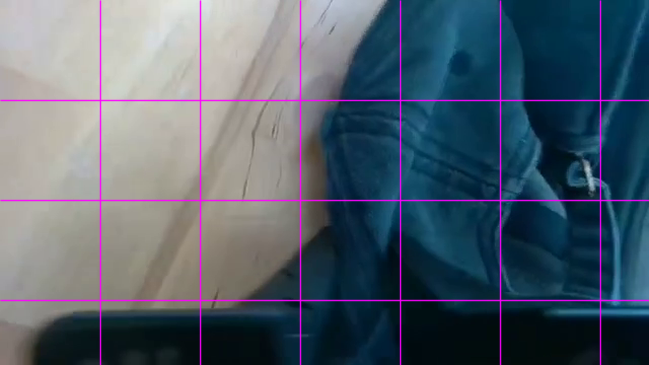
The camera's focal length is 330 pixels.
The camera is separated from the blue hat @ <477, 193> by 12.6 cm.
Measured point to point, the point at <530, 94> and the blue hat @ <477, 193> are 5.3 cm apart.
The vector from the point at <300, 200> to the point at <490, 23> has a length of 10.3 cm.
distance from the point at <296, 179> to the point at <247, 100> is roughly 3.4 cm
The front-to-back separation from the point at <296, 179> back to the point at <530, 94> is 2.1 cm.
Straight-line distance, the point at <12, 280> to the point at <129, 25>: 8.6 cm.
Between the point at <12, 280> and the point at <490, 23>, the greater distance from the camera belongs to the point at <490, 23>.
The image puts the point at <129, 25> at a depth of 11.3 cm.
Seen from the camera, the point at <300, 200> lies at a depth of 11.7 cm.
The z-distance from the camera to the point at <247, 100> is 12.0 cm.
